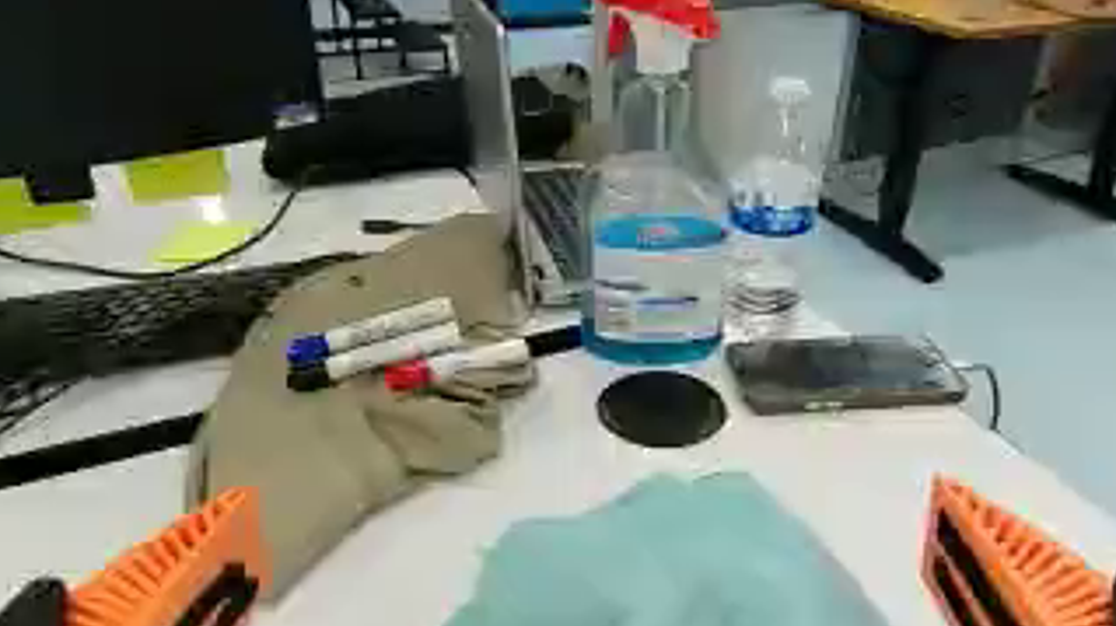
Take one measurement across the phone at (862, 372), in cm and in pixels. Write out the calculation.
True size ≈ 16.0 cm
Edge pixels: (737, 379), (954, 367)
Size in pixels = √((954 − 737)² + (379 − 367)²) = 217 px
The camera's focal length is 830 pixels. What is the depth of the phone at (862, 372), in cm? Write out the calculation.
Depth = focal length × true size ÷ size in pixels = 830 × 16.0 ÷ 217 = 61.2 cm
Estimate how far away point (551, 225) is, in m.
0.803
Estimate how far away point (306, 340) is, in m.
0.592
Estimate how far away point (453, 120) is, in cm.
97.9
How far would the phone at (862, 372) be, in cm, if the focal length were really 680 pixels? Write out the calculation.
Depth = focal length × true size ÷ size in pixels = 680 × 16.0 ÷ 217 = 50.1 cm
